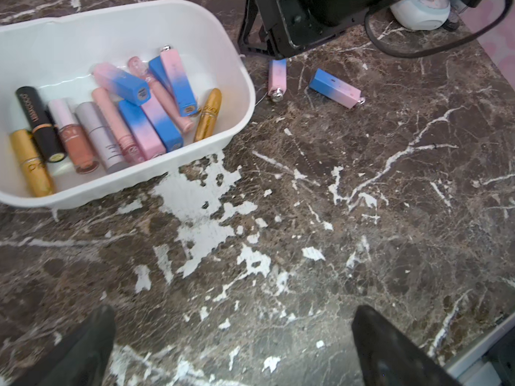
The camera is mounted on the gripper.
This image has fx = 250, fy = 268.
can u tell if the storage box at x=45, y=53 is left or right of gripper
left
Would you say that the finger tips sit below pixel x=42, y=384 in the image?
no
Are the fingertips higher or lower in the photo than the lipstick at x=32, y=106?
lower
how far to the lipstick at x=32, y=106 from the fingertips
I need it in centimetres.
28.3 centimetres
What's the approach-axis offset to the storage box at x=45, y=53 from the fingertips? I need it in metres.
0.217 metres
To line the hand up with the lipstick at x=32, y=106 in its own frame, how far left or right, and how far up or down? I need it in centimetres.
20.4 centimetres left, 3.2 centimetres up
